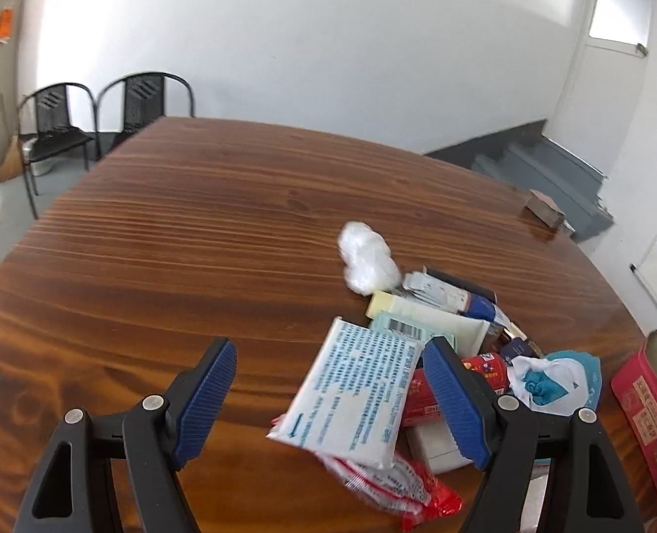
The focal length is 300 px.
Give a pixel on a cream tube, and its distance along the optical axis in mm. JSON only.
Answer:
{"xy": [424, 322], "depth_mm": 216}

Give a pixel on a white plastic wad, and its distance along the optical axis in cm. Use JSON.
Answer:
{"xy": [365, 253], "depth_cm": 25.2}

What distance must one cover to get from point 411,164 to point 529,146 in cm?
182.3

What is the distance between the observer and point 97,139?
1.161 meters

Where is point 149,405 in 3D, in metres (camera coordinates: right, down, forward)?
(-0.050, 0.040, 0.068)

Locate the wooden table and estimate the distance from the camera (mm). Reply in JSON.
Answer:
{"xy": [185, 238], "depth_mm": 263}

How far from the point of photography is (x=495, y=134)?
1.683 m

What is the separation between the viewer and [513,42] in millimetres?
1242

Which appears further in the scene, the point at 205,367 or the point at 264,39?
the point at 264,39

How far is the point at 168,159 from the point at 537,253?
614mm

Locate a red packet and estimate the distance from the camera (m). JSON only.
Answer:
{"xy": [431, 499], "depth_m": 0.118}

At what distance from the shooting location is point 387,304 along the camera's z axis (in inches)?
8.80

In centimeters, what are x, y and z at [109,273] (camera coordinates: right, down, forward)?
(-18.6, 0.6, 20.7)

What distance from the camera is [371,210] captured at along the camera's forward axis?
1.258 feet

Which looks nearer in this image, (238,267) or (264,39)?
(238,267)

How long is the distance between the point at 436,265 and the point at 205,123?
1.732 ft

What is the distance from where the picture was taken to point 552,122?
1.527 metres

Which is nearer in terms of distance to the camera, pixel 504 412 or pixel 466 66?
pixel 504 412

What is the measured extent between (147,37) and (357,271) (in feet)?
6.844

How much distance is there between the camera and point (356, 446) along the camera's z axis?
0.114 m

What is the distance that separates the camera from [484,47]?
131.0 cm
